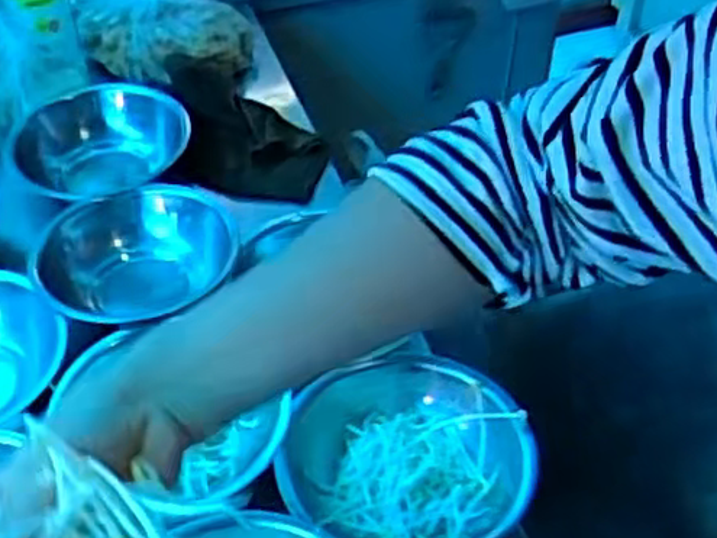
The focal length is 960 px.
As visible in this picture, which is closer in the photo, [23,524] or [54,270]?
[23,524]

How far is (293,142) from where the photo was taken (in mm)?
1013

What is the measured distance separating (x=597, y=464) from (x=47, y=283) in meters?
1.03

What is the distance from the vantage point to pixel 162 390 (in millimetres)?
402

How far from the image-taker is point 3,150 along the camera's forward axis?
3.236 feet

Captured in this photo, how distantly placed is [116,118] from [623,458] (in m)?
1.02

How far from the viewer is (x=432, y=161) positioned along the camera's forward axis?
1.430ft

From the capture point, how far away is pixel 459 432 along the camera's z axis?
736 mm

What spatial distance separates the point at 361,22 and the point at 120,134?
1.524ft

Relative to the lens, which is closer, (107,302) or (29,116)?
(107,302)

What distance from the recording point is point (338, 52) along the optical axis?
1.37 metres

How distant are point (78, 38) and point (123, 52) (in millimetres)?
74

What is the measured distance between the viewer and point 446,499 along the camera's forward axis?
0.72 meters

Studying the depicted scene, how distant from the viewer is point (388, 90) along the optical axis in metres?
1.45

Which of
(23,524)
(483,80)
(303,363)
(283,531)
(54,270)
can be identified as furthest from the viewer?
(483,80)

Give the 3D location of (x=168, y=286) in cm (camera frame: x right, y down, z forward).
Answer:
(-18.1, 1.6, 90.6)

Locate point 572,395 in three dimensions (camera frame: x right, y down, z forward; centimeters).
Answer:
(35.2, 20.9, 159.8)

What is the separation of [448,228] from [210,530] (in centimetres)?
33.9

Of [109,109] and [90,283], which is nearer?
[90,283]

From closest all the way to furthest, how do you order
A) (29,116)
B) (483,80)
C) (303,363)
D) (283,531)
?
1. (303,363)
2. (283,531)
3. (29,116)
4. (483,80)

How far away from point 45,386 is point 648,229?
1.725 ft

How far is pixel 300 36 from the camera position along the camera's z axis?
1327 millimetres

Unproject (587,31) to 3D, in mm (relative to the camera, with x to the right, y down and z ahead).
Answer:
(566, -588, 2492)
